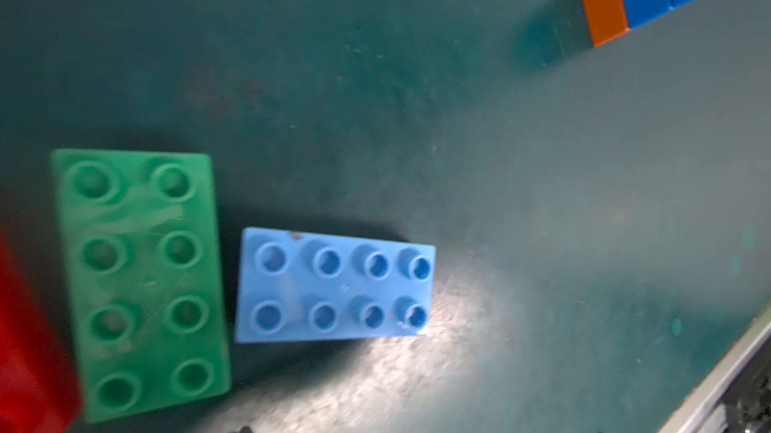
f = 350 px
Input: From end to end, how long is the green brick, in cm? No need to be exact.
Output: 6cm
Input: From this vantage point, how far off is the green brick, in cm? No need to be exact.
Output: 9cm
